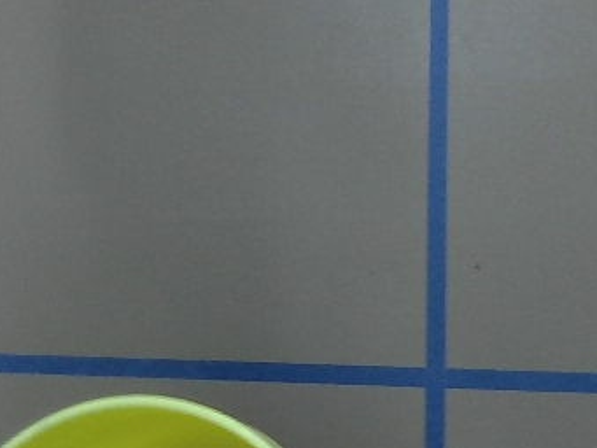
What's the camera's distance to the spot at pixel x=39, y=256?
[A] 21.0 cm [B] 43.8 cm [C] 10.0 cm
B
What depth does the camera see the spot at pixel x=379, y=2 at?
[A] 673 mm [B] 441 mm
B
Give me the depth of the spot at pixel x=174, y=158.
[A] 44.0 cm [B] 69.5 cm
A
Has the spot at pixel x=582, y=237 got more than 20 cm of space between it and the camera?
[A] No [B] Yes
B
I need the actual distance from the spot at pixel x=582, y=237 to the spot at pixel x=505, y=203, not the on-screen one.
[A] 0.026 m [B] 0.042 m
B
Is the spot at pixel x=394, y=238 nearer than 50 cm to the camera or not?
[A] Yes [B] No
A
